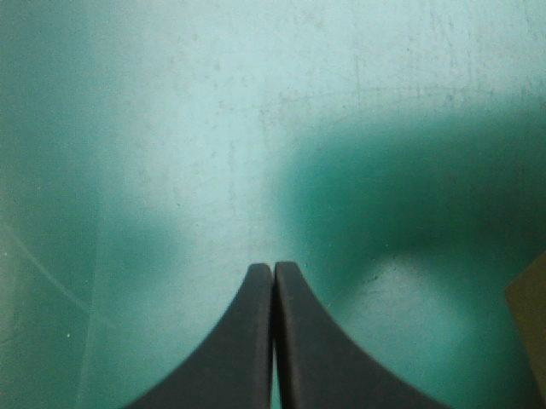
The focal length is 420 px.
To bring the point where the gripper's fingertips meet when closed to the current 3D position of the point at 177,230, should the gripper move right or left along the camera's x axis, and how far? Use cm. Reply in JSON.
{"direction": "left", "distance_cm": 5.4}

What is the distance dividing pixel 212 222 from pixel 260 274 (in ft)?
0.470

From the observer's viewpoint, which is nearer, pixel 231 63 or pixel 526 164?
pixel 231 63

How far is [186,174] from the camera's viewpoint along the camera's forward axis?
0.792ft

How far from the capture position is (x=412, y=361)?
0.961 ft

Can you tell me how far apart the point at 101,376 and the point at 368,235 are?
0.178m

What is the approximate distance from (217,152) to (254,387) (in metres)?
0.194

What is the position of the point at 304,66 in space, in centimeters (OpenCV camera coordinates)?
(2.2, -7.5, 27.1)

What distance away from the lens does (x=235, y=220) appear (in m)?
0.251

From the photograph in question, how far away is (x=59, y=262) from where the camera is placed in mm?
217

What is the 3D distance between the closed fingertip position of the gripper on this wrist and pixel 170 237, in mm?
130

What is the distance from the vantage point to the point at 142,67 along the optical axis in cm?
23.5

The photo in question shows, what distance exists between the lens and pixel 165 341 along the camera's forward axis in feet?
0.769

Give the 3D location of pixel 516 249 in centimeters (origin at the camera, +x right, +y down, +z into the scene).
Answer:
(19.2, 5.1, 33.2)

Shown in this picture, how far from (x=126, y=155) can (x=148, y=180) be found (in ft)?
0.058

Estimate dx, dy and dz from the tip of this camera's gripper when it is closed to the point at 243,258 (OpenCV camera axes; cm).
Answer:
(-1.7, 1.4, 13.2)

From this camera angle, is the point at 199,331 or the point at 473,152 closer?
the point at 199,331

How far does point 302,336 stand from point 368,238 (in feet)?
0.702

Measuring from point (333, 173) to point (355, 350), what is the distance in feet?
0.676

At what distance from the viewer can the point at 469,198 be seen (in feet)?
1.040

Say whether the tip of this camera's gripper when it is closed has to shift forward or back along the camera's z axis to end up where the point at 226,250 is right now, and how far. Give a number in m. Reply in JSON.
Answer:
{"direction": "forward", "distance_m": 0.128}

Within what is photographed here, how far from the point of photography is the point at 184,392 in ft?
0.205

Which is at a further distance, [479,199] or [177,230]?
[479,199]

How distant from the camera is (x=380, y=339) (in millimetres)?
284

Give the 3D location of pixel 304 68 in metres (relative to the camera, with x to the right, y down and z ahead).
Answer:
(0.022, -0.074, 0.271)
